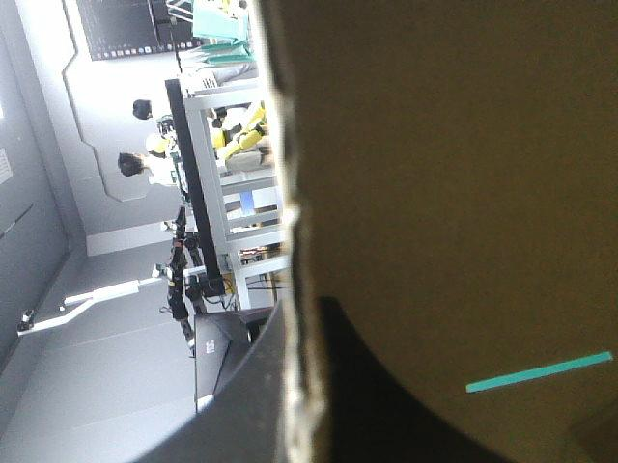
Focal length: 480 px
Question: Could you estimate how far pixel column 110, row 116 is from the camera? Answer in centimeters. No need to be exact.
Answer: Estimated at 460 cm.

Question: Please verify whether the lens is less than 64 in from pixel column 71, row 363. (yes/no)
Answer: No.

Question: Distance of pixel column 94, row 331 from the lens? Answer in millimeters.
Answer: 3815 mm from the camera.

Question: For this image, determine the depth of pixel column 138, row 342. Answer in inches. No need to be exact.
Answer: Close to 145 in.

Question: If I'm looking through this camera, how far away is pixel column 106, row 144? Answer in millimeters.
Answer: About 4668 mm from the camera.

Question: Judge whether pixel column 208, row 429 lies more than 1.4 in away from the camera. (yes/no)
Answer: Yes.

